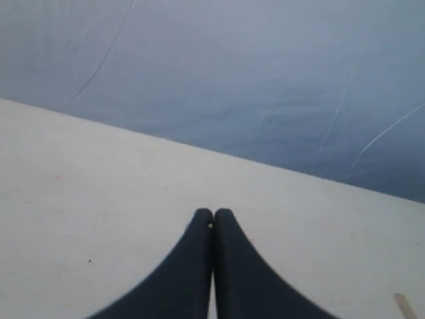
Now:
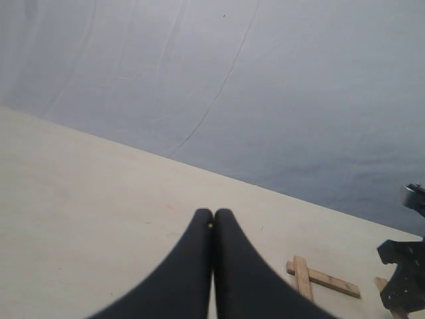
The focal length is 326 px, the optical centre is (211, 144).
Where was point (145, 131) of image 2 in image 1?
[32, 77]
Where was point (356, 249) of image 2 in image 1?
[257, 198]
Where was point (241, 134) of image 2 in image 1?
[149, 80]
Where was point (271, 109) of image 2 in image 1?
[180, 53]
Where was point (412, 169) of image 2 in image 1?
[315, 111]
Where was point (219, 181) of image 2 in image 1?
[122, 138]
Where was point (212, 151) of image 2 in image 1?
[117, 99]
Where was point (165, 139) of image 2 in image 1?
[58, 87]
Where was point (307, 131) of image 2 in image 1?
[218, 77]
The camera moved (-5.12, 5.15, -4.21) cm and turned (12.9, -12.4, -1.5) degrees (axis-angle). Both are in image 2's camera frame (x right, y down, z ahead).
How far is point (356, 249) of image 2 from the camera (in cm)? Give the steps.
Same point in image 1: (257, 198)
Lens distortion: small
Corrected for the turn = (257, 198) rotated by (-12.9, 12.4, 1.5) degrees = (336, 286)
Parallax in y = 286 - 249 = 37 px
Pixels from centre = 286 - 144 = 142 px
Depth = (focal length * move down - pixels from centre * move ahead) / parallax = (326 * 5.15 - 142 * (-4.21)) / 37 = (1678.9 - (-597.82)) / 37 = 2276.72 / 37 = 61.5 cm
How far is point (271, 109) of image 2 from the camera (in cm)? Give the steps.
Same point in image 1: (180, 53)
Lens distortion: small
Corrected for the turn = (180, 53) rotated by (-12.9, 12.4, 1.5) degrees = (252, 129)
Parallax in y = 129 - 109 = 20 px
Pixels from centre = 129 - 144 = -15 px
Depth = (focal length * move down - pixels from centre * move ahead) / parallax = (326 * 5.15 - (-15) * (-4.21)) / 20 = (1678.9 - 63.15) / 20 = 1615.75 / 20 = 80.8 cm
